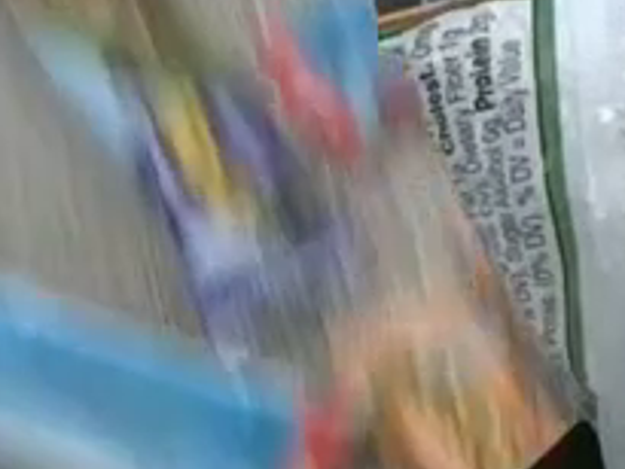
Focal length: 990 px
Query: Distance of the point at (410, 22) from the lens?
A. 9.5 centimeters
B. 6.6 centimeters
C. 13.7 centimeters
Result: A
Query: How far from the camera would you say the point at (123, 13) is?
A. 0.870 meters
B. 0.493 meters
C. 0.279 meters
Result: C
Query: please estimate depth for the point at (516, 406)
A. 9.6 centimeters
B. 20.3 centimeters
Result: B
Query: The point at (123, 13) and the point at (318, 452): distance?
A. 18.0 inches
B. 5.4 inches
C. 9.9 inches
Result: B
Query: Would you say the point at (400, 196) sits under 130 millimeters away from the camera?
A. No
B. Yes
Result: A
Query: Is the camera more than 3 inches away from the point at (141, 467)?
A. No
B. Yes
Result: B
